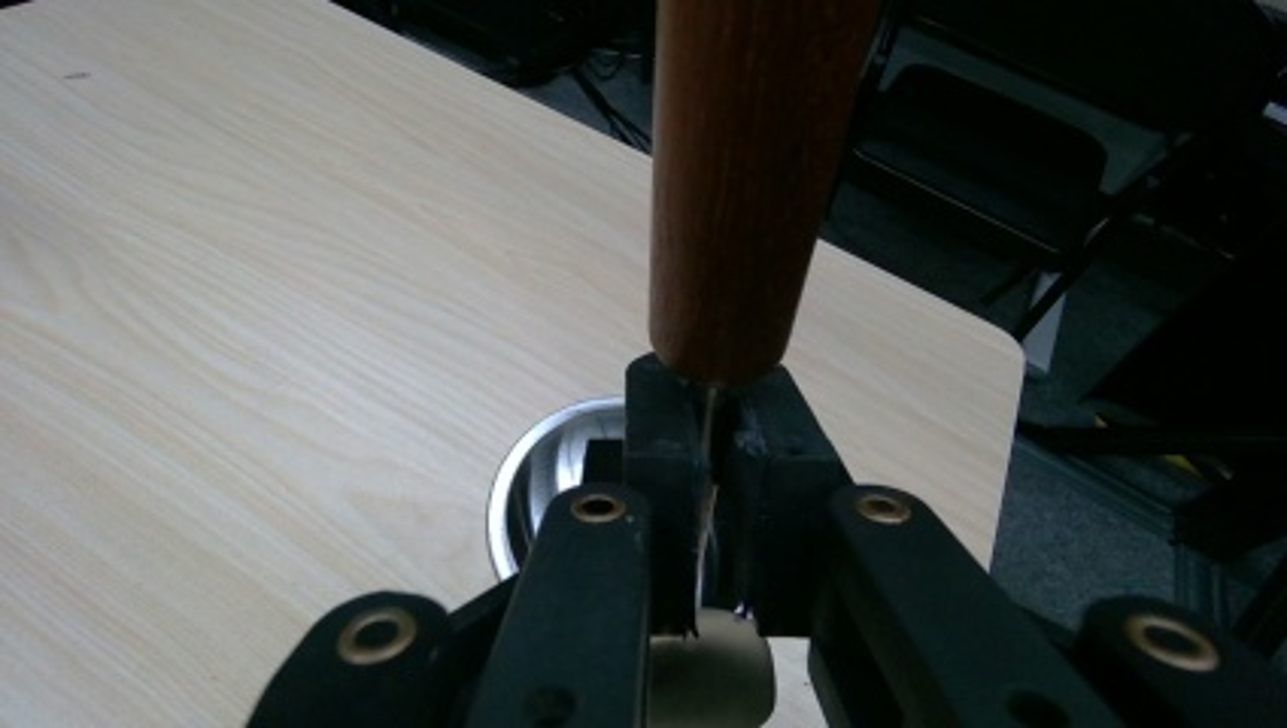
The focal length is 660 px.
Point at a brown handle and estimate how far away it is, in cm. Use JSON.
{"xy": [757, 56], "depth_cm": 6.1}
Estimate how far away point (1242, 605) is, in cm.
110.2
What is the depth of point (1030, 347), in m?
1.331
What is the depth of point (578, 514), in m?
0.072
